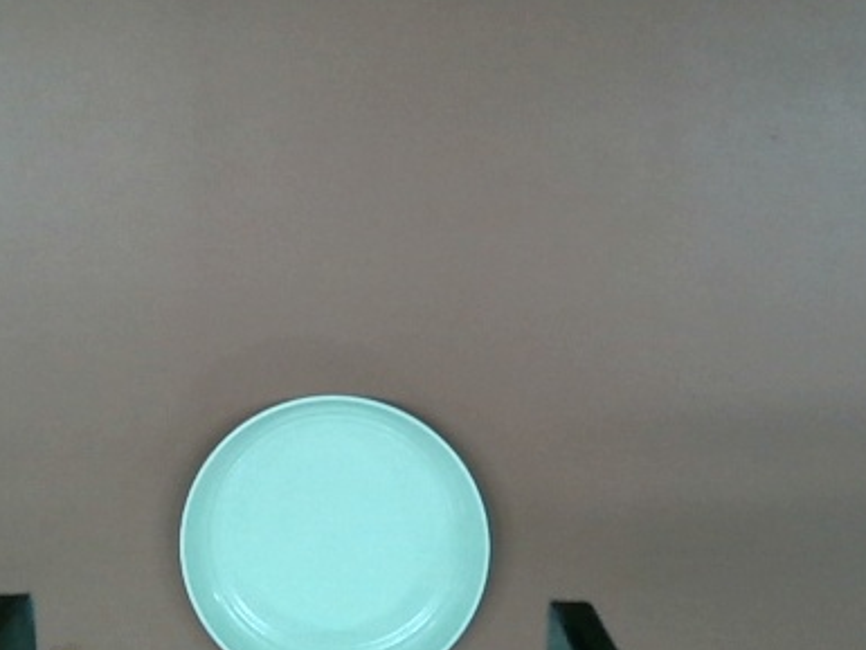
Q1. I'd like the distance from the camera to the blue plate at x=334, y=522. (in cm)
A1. 57.4

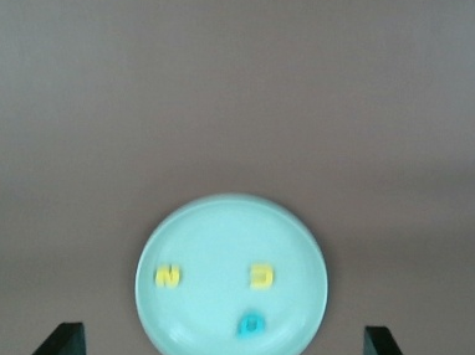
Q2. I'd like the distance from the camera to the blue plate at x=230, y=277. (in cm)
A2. 51.3

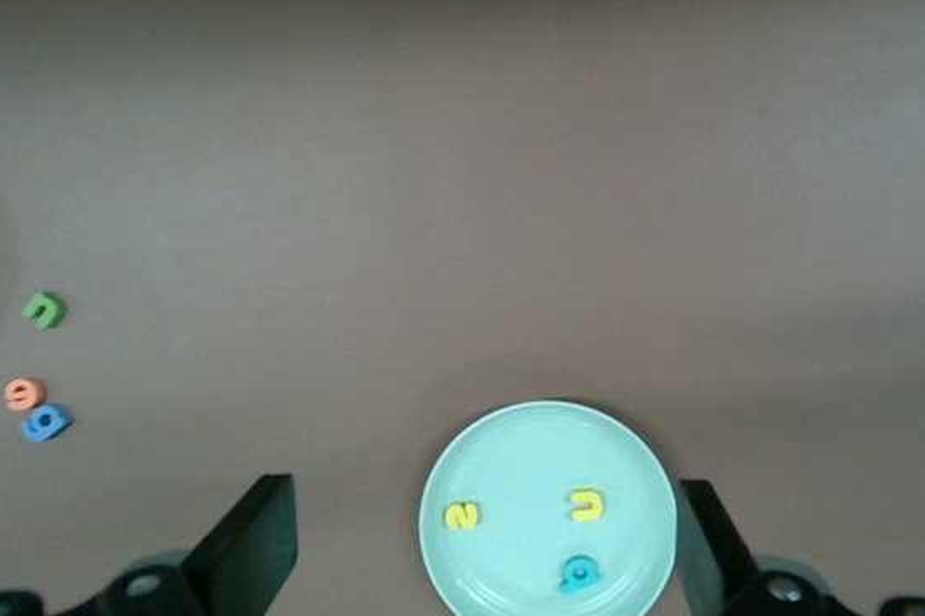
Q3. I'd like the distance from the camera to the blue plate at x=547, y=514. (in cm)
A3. 51.3

